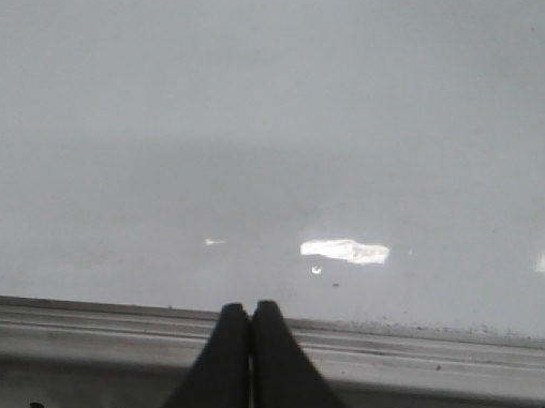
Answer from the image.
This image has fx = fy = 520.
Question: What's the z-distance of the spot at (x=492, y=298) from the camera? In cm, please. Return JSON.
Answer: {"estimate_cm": 19.4}

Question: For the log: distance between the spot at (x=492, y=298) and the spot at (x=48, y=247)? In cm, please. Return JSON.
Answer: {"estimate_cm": 16.1}

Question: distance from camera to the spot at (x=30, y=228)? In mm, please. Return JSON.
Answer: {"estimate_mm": 190}

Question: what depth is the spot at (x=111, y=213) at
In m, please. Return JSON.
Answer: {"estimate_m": 0.191}

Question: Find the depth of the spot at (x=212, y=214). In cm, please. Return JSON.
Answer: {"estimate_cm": 19.3}

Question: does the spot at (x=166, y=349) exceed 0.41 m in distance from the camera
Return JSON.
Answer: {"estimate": false}

